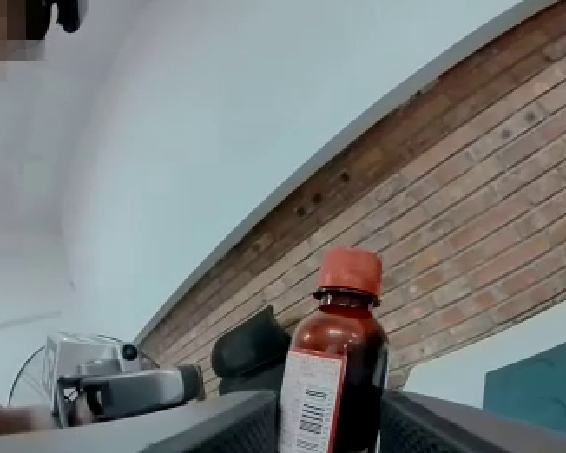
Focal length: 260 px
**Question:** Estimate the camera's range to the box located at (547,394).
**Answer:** 18.7 centimeters.

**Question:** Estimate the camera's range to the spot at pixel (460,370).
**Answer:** 49.2 centimeters.

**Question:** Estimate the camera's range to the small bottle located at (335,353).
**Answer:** 8.4 centimeters.

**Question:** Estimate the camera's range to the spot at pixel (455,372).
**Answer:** 50.3 centimeters.

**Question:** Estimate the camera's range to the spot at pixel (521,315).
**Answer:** 51.0 centimeters.

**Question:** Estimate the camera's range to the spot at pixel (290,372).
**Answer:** 8.9 centimeters.

